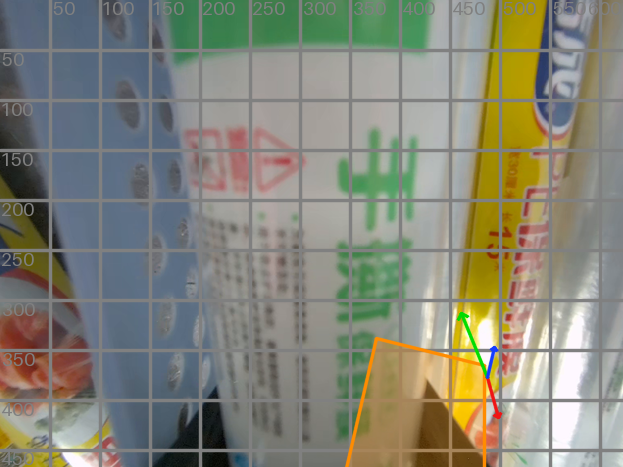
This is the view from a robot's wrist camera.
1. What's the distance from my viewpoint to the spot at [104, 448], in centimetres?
12 cm
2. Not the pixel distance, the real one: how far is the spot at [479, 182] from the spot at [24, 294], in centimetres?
17 cm
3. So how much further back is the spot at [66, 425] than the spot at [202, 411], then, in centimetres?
4 cm
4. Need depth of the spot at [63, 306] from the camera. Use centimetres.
11 cm
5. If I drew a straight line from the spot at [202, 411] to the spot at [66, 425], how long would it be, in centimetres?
8 cm
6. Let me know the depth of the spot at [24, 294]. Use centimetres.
10 cm
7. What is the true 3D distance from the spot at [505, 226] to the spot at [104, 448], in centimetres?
18 cm
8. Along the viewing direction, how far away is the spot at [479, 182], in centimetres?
10 cm
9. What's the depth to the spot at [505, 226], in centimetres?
10 cm
